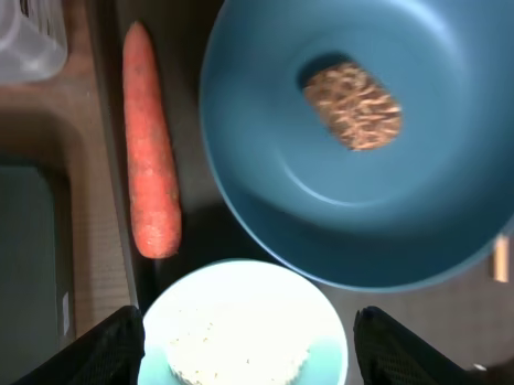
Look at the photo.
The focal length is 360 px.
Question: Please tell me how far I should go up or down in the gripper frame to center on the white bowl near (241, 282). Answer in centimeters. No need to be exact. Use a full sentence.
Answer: The TCP, moving up or down in gripper coordinates to center on the white bowl near (241, 282), needs to go 6 centimeters down.

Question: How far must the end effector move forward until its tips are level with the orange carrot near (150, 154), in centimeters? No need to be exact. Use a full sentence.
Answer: Counting only the direction the gripper points, the orange carrot near (150, 154) is ahead of the jaw tips by 12 centimeters.

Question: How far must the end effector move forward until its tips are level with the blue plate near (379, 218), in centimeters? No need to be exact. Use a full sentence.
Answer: Counting only the direction the gripper points, the blue plate near (379, 218) is ahead of the jaw tips by 14 centimeters.

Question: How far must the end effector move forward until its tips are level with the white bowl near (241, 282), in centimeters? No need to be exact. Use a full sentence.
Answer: Counting only the direction the gripper points, the white bowl near (241, 282) is ahead of the jaw tips by 9 centimeters.

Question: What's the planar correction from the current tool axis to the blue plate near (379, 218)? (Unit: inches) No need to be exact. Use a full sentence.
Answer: To line the gripper up with the blue plate near (379, 218) in its own frame, it should move 3 inches to the right and 2 inches down.

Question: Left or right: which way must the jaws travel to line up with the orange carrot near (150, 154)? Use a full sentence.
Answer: From the hand's current position, the orange carrot near (150, 154) is to the left.

